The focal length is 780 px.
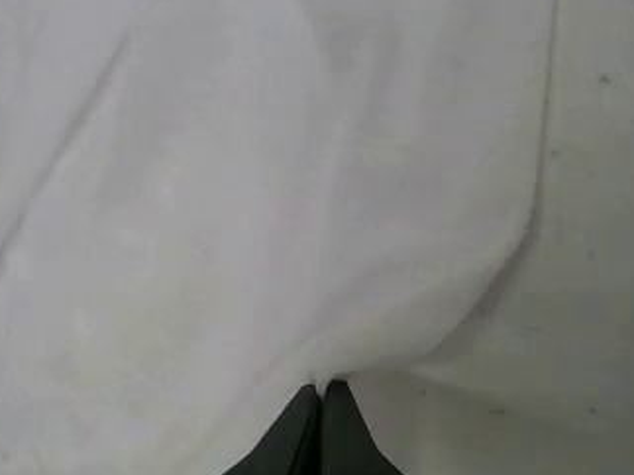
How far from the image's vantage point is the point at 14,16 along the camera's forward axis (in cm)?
25.9

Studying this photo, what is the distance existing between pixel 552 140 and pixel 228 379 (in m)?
0.108

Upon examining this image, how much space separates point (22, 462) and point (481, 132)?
23.2cm

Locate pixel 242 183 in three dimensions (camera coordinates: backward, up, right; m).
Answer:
(-0.191, 0.013, -0.018)

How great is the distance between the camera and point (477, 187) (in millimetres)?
145

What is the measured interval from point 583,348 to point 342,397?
4.3cm

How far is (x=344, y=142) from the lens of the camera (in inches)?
6.55

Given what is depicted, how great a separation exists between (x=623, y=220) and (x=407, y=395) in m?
0.060

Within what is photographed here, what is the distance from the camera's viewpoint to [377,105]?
0.522 ft

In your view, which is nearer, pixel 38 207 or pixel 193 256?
pixel 193 256

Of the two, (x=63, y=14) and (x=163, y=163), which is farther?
(x=63, y=14)

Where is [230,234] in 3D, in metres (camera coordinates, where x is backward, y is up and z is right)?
(-0.196, 0.000, -0.021)

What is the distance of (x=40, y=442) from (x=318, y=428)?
0.193m

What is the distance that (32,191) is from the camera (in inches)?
10.52

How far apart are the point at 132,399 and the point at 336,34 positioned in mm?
130

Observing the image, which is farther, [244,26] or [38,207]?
[38,207]

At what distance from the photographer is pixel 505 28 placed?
13.7cm

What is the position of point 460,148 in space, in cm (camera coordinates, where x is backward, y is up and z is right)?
(-14.6, 1.7, 2.7)

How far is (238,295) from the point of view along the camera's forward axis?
0.197m

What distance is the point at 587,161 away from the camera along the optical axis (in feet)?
0.424

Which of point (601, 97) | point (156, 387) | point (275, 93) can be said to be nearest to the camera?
point (601, 97)

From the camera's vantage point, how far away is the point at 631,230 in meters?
0.125

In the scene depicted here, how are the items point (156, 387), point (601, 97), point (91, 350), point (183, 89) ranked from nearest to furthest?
point (601, 97)
point (183, 89)
point (156, 387)
point (91, 350)
